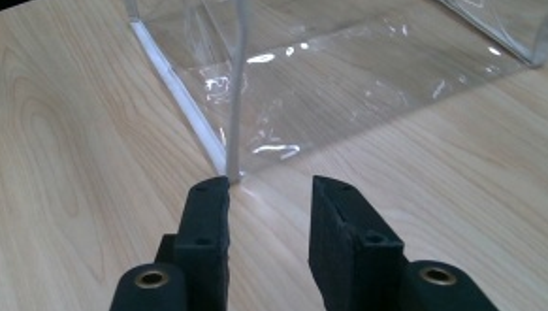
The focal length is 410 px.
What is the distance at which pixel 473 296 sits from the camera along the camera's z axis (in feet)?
0.22

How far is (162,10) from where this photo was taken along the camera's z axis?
1.216 ft

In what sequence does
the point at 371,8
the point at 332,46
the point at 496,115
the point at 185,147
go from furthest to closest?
the point at 371,8 → the point at 332,46 → the point at 496,115 → the point at 185,147

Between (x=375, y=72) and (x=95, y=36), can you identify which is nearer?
(x=375, y=72)

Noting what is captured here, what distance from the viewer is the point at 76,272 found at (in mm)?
206

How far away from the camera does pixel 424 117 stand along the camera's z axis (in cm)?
28.1

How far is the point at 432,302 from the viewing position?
6.4cm

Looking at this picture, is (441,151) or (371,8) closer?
(441,151)

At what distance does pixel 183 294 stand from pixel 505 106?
11.27 inches

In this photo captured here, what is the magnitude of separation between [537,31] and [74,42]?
0.37 meters

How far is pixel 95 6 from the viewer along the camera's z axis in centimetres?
37.8

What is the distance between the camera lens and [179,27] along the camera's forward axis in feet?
1.15

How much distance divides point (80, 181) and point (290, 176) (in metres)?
0.13

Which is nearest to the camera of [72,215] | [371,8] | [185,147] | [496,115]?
[72,215]

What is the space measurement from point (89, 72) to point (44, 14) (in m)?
0.11

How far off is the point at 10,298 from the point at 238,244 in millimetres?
122

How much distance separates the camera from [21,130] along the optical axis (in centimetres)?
27.4

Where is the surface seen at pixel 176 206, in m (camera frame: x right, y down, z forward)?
(-0.057, 0.030, 0.233)

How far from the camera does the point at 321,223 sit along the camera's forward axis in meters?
0.09

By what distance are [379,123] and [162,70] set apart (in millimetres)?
163

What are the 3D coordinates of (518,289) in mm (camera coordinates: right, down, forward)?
(118, 65, 205)

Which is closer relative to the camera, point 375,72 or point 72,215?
point 72,215

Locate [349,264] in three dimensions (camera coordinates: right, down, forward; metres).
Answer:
(0.014, 0.020, 0.076)
